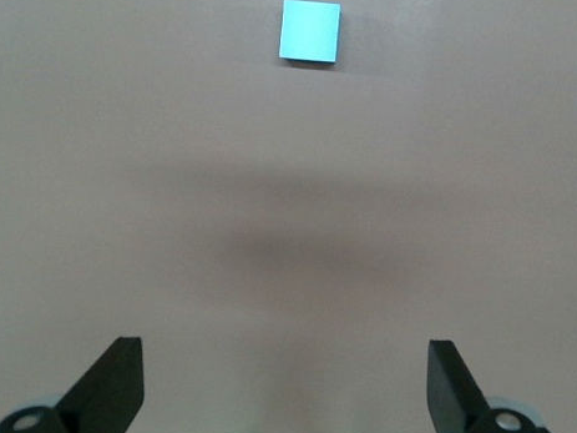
- gap between jaw tips and the blue block at (x=309, y=26)? Tell me briefly.
- Something like 41.0 cm.
